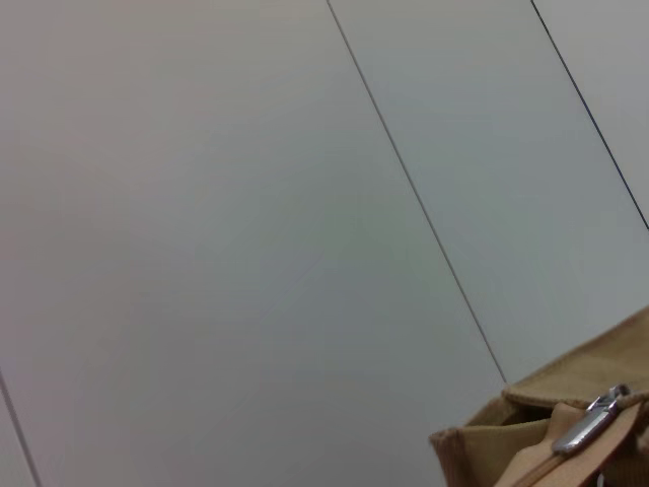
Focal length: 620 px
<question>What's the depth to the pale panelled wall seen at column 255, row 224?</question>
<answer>476 mm.</answer>
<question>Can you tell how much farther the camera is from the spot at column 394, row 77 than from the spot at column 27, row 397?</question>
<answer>271 mm.</answer>
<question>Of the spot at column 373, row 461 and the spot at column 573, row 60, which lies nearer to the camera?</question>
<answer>The spot at column 373, row 461.</answer>
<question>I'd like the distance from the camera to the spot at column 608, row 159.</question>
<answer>805 mm.</answer>
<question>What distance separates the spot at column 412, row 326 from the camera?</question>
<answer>536 mm.</answer>
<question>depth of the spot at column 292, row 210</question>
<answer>501 mm.</answer>
